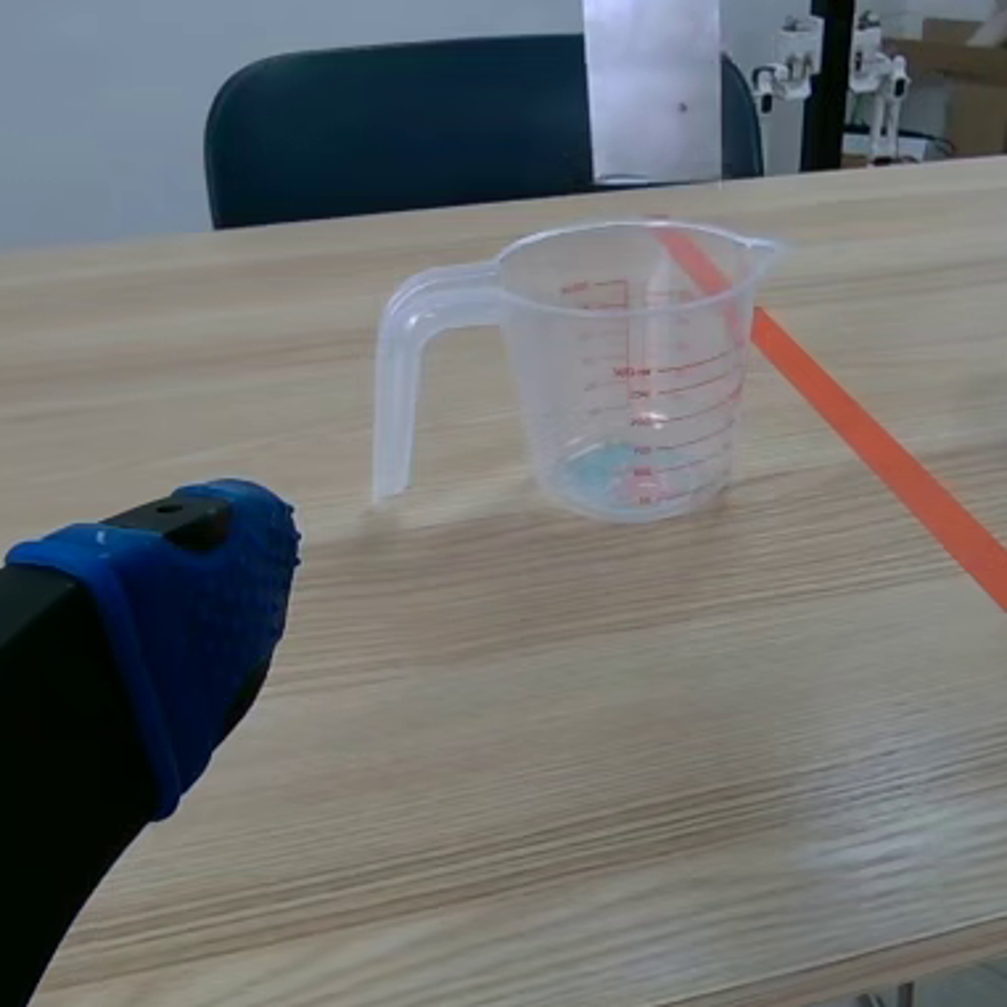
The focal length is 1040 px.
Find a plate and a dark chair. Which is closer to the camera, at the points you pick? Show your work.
Plate: at (651, 30), depth: about 33.7 cm
Dark chair: at (424, 133), depth: about 81.9 cm
Compare the depths: 33.7 < 81.9
Closer: plate
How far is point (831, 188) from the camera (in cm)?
73.4
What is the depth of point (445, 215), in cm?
69.9
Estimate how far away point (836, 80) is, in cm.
205.1
